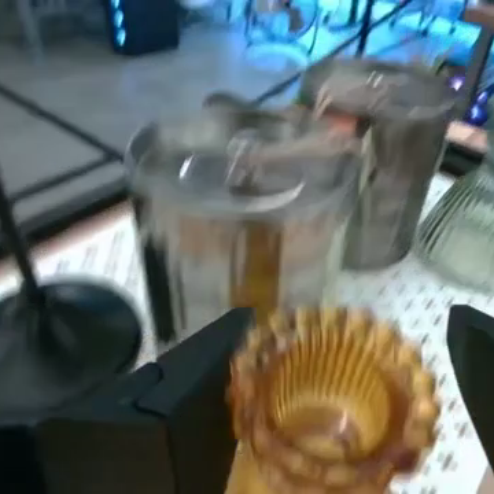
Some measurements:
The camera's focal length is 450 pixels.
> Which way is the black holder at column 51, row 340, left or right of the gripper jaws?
left
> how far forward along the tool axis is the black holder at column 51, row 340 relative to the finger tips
0.056 m
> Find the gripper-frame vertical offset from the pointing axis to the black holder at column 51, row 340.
down by 0.037 m
